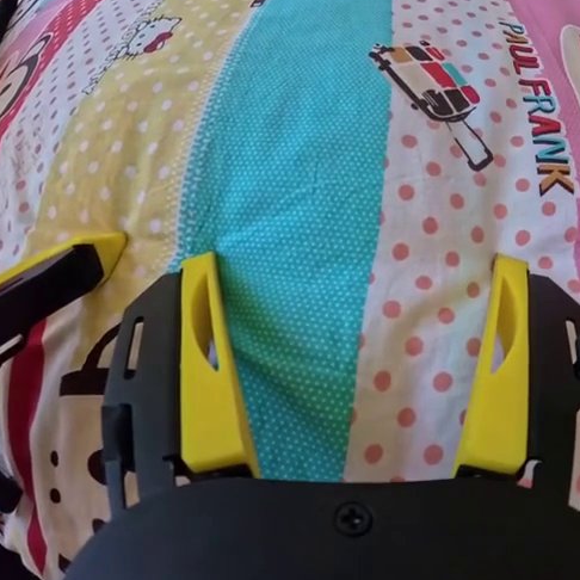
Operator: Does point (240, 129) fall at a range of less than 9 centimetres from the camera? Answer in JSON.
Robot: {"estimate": false}
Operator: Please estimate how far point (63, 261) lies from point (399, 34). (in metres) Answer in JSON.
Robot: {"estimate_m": 0.256}
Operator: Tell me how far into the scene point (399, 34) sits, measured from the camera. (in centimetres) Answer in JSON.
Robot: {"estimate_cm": 19.0}
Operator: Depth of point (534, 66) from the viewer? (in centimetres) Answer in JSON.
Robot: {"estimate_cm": 16.2}
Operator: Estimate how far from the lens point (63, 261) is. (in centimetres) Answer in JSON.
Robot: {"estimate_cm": 14.4}
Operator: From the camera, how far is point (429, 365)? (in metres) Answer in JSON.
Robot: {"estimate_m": 0.131}
